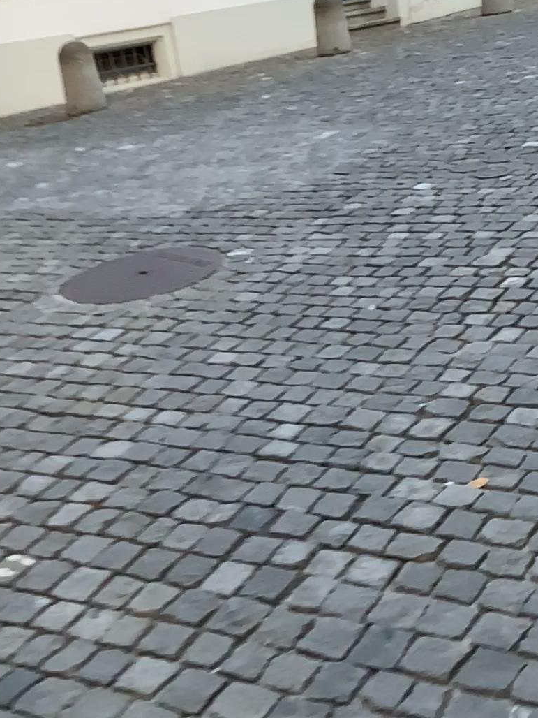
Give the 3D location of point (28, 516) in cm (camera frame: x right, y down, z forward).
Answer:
(-64, 41, 301)

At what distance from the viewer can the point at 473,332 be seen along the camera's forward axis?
358 cm

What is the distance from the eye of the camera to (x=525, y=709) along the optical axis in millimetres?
1975

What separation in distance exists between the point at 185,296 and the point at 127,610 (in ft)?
7.12

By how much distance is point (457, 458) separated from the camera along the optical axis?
285cm

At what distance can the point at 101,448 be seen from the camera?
132 inches

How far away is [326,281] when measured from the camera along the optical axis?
436 cm

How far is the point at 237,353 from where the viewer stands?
151 inches

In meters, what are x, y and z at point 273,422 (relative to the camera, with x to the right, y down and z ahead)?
(0.02, 0.18, 3.28)

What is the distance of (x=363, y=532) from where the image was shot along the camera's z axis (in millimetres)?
2612

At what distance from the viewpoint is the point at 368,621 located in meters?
2.30

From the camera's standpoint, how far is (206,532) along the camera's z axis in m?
2.76

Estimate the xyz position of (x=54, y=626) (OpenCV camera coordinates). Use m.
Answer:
(-0.47, 0.58, 2.50)
